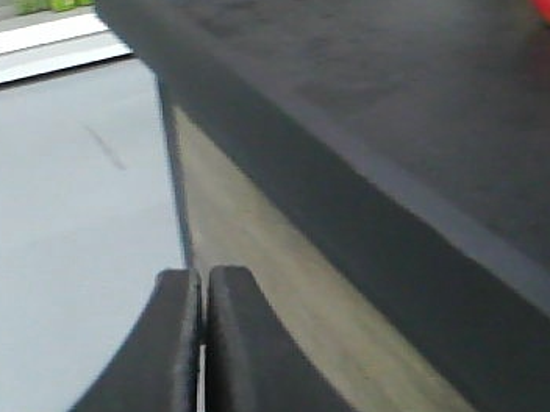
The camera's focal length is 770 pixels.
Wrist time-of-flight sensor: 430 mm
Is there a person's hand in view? No, there is no person's hand in view.
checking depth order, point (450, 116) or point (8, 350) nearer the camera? point (450, 116)
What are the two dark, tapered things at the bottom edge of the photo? They are the fingers of the gripper.
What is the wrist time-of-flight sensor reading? 430 mm
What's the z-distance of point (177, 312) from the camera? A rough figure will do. about 10 cm
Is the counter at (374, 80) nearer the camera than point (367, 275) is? no
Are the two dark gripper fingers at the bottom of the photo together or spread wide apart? Together
